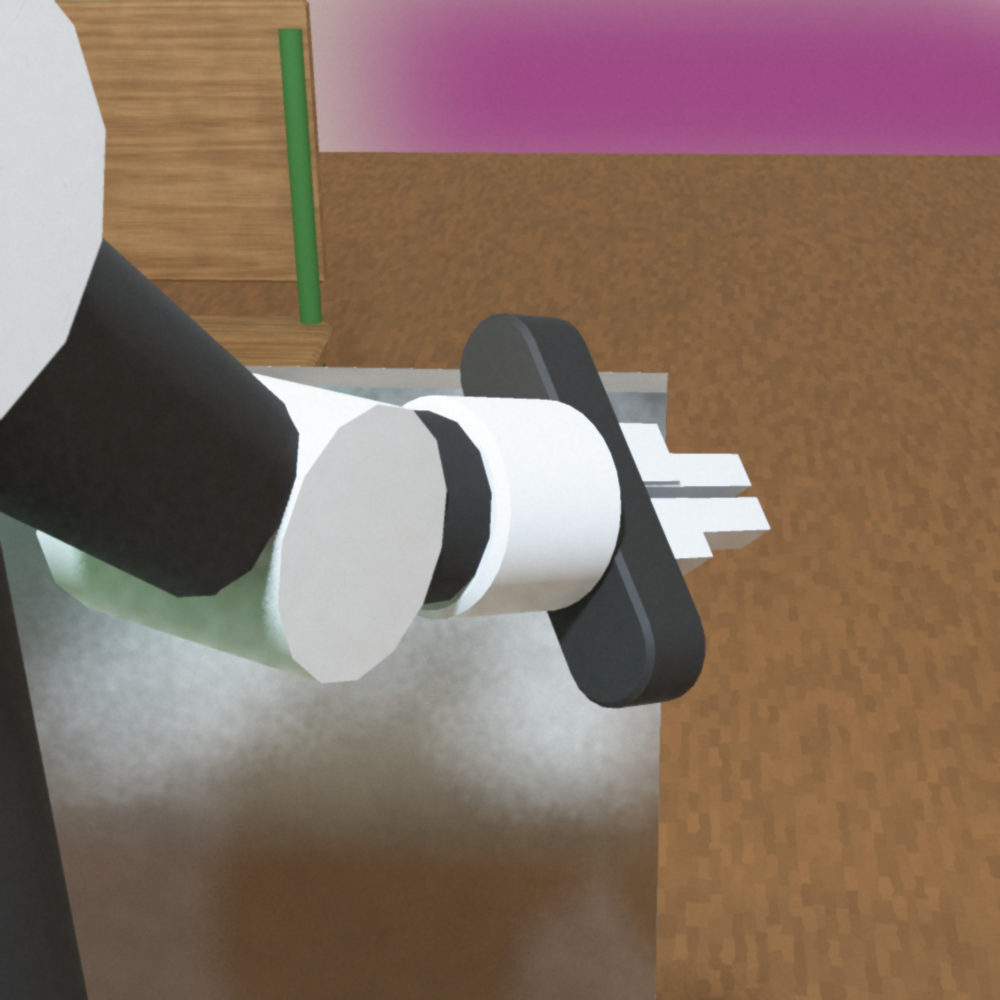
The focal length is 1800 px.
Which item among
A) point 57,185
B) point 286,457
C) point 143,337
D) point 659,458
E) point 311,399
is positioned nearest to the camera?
point 57,185

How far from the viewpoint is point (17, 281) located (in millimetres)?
283

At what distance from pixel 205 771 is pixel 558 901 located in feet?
0.540

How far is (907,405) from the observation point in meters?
3.134

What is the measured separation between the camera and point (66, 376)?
0.342 metres

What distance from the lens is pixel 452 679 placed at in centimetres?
74.7

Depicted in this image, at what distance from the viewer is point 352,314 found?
11.879 ft

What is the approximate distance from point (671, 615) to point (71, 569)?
19.5cm

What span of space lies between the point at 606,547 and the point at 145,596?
15.6cm

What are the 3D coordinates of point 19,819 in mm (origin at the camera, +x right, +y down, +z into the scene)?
(-88, 59, 330)

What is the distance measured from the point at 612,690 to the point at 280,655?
0.144 metres

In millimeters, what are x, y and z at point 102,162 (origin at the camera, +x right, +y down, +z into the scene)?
(-65, -55, 293)

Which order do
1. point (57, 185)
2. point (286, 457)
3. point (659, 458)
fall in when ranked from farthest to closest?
point (659, 458), point (286, 457), point (57, 185)

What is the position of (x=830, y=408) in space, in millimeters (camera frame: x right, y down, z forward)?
(575, -159, 3130)

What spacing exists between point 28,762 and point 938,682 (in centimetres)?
209.2

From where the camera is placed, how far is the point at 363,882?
0.798m

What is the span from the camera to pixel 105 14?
210.2 cm

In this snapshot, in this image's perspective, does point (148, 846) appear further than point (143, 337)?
Yes

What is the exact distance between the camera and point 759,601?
2516 millimetres

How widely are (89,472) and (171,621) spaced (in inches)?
5.41

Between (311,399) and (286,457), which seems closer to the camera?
(286,457)

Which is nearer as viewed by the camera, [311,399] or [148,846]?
[311,399]

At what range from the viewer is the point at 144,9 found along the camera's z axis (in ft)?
6.874
